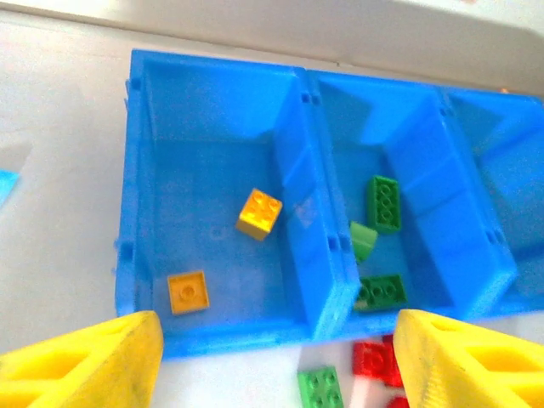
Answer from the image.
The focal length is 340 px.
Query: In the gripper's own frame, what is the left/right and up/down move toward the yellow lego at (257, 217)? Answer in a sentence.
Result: You'd move 1.7 cm left and 7.7 cm down.
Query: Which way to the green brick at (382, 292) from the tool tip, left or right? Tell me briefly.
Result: Easy: right.
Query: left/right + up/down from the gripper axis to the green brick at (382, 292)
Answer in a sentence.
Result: It's 11.0 cm right and 15.8 cm down.
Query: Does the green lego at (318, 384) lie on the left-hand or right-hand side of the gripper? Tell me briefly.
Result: Hmm, right.
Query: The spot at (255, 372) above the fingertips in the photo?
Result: No.
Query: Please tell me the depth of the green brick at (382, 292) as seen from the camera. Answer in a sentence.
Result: I'd estimate 34.1 cm.
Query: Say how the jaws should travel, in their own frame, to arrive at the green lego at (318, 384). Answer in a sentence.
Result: Move the gripper 3.8 cm right, 19.6 cm down and 12.4 cm forward.
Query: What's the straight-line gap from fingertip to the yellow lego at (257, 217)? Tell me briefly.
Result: Close to 22.6 cm.
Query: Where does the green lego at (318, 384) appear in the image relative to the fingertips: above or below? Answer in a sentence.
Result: The green lego at (318, 384) appears below the fingertips in the image.
